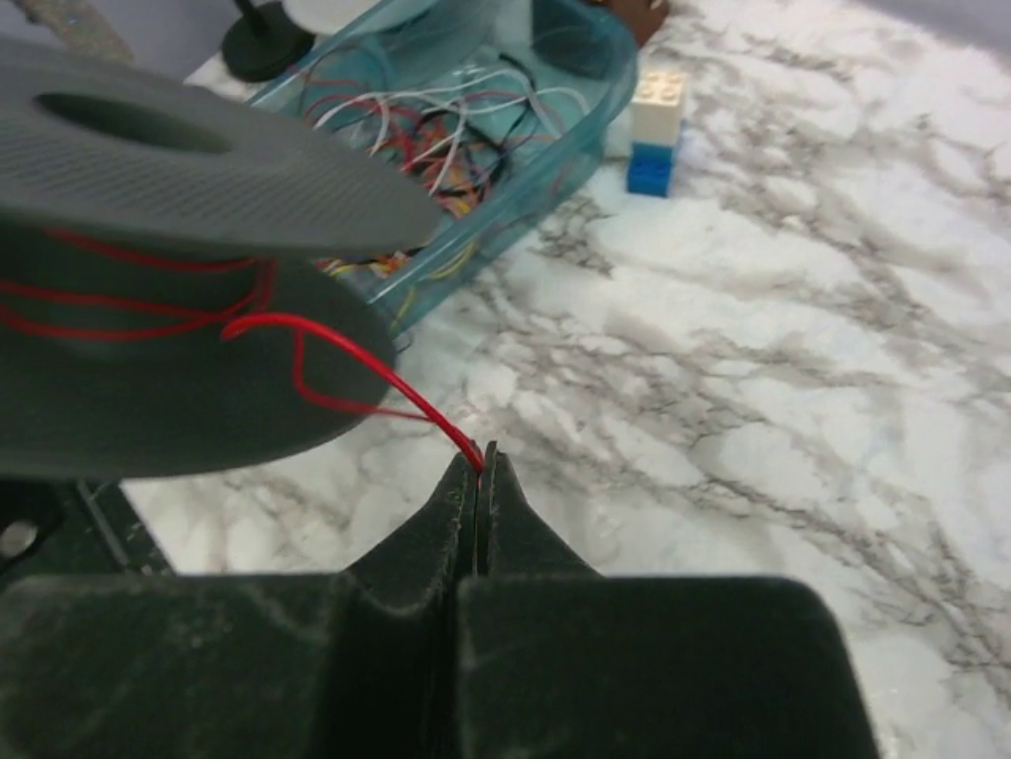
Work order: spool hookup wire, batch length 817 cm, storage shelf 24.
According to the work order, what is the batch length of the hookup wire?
817 cm
Before the grasp: does the white-on-blue toy brick at x=653, y=135 fit within a 7cm grip aperture? Write 1 for yes and 0 for no.
1
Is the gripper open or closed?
Closed, or very nearly so
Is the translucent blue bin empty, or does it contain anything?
The bin contains a tangle of wires in several colours.
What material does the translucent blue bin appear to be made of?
Translucent plastic
